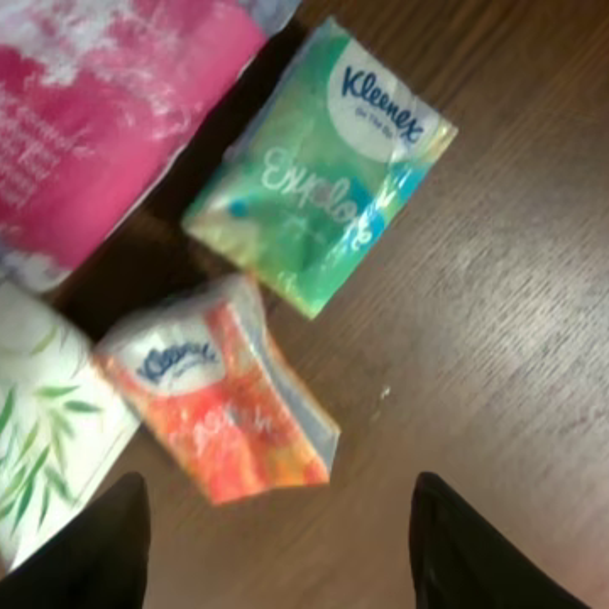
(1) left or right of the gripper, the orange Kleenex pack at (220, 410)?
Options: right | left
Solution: left
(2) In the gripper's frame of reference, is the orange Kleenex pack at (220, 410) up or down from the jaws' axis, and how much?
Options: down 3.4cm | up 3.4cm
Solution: down 3.4cm
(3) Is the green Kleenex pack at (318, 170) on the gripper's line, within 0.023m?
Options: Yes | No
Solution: No
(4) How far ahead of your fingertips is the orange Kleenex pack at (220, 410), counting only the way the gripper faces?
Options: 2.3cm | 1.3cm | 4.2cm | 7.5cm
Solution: 7.5cm
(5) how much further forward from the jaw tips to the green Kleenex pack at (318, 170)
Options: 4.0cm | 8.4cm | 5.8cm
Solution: 8.4cm
